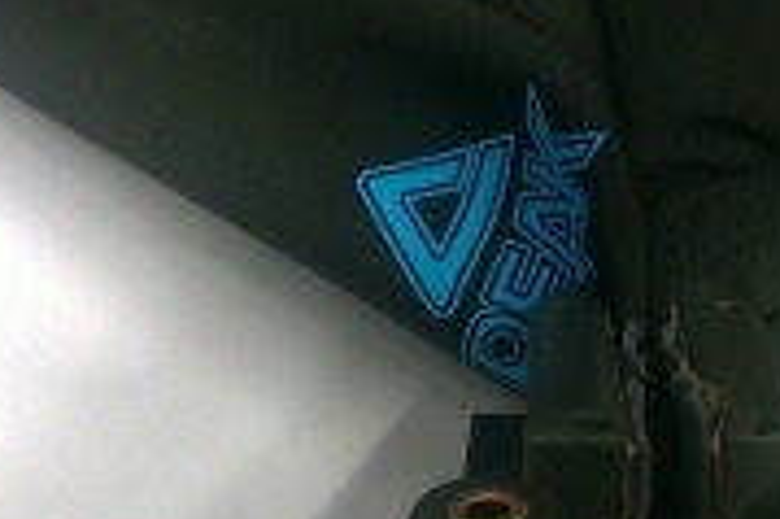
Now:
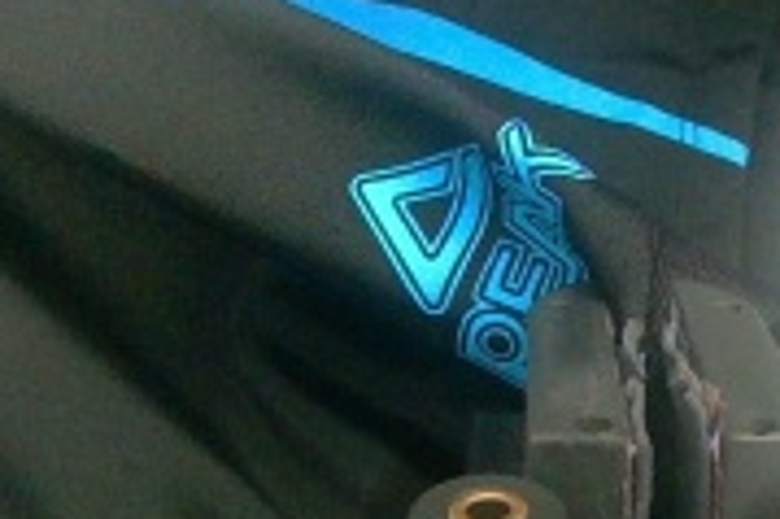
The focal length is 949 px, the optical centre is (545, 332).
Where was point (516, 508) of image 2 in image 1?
on the gripper
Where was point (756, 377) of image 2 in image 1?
on the gripper
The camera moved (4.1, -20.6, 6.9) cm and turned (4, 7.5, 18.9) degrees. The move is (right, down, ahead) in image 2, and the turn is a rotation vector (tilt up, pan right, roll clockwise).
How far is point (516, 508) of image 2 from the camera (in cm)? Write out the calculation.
Match in image 1: it moves with the camera, so can't triangulate
Estimated depth ≈ 7.6 cm
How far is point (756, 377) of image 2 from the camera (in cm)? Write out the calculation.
Match in image 1: it moves with the camera, so can't triangulate
Estimated depth ≈ 8.9 cm
